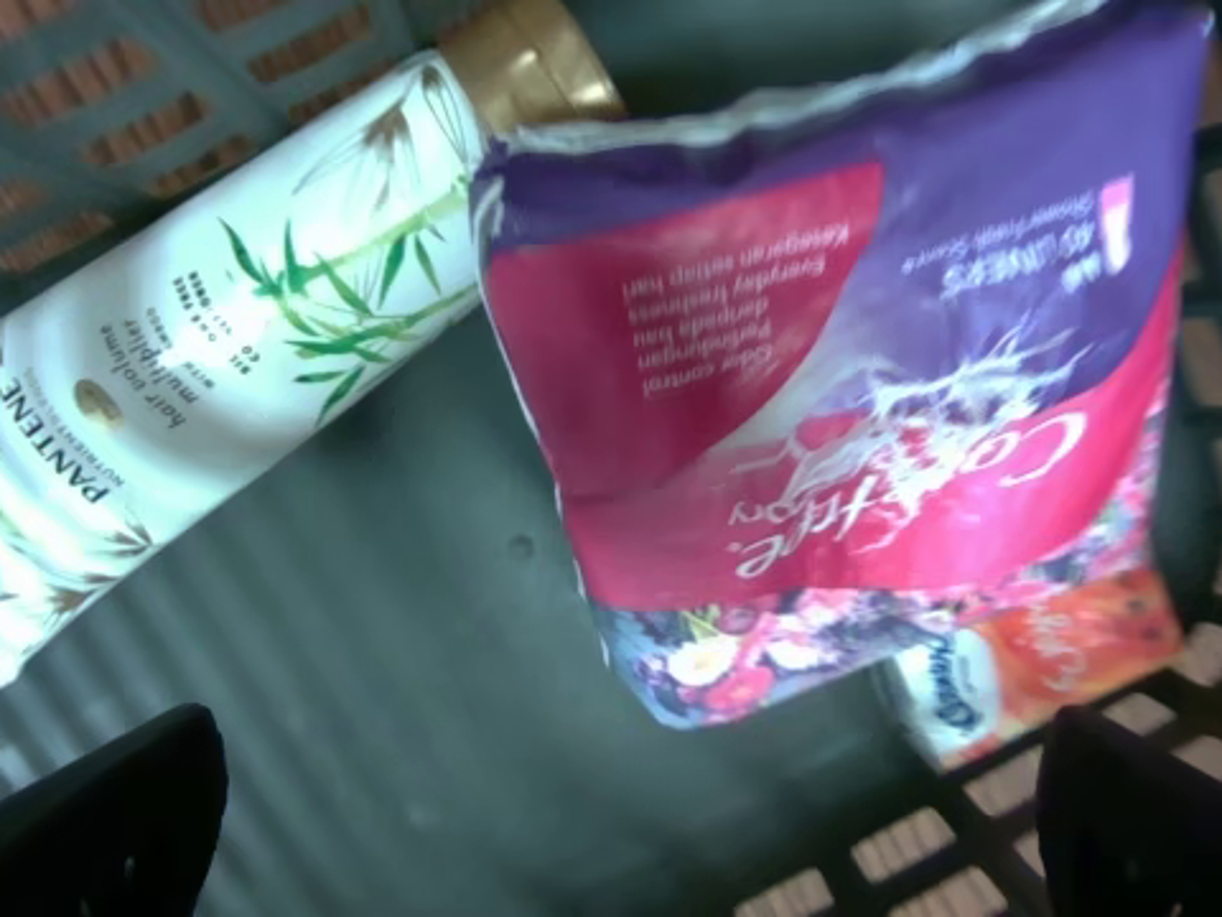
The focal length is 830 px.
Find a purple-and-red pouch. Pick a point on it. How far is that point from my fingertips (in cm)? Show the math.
Where the fingertips would meet: at (609, 754), depth ≈ 9.5 cm
Purple-and-red pouch: at (831, 284), depth ≈ 14.6 cm
Forward = object depth − fingertip depth = 14.6 − 9.5 = 5.1 cm
Right of the fingertips ≈ 3.9 cm
Down from the fingertips ≈ -6.5 cm
Distance = √(forward² + right² + down²) = √(5.1² + 3.9² + (-6.5)²) = 9.1 cm
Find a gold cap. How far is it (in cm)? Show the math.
Location: (520, 54)
Edge pixels: (476, 110), (587, 42)
Size in pixels = √((587 − 476)² + (110 − 42)²) = 130 px
True size ≈ 3.0 cm
Depth = focal length × true size / size in pixels = 830 × 3.0 / 130 = 19.2 cm
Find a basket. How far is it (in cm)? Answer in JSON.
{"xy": [456, 778], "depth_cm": 24.2}
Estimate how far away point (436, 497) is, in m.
0.23
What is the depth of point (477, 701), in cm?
23.8
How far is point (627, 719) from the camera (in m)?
0.24
